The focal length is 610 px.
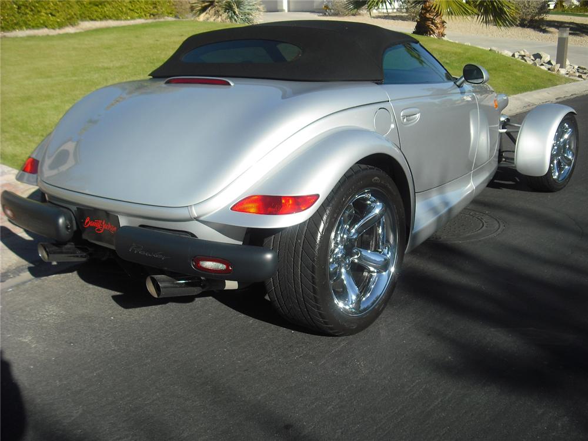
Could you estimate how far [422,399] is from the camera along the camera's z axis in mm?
2752

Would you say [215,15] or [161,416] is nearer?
[161,416]

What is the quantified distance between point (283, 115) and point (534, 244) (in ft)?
8.19

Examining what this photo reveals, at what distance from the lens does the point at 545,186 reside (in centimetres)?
557

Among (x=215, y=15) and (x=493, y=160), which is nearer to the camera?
(x=493, y=160)

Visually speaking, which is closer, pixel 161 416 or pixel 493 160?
pixel 161 416

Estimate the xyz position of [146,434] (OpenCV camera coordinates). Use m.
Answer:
(-0.63, 0.91, 2.58)

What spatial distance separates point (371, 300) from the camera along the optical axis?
11.2 ft

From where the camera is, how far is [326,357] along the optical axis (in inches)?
123

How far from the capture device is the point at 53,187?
3277mm

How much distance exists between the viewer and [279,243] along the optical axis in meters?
2.92

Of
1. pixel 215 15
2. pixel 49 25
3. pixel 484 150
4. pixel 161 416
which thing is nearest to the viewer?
pixel 161 416

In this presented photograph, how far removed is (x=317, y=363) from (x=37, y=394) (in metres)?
1.36

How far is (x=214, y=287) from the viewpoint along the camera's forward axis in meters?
3.07

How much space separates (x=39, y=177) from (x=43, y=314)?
2.83ft

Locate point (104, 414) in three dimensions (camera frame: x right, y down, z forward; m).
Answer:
(-0.84, 0.87, 2.71)

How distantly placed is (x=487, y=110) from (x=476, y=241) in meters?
1.04

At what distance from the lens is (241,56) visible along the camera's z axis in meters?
4.00

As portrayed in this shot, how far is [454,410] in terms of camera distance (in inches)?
105

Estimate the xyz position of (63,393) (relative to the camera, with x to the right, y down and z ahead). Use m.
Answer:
(-1.10, 0.82, 2.89)

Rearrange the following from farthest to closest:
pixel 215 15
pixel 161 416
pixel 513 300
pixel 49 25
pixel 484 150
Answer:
pixel 215 15
pixel 49 25
pixel 484 150
pixel 513 300
pixel 161 416

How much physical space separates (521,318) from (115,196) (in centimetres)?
231

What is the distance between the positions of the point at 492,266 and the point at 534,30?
26.5 meters
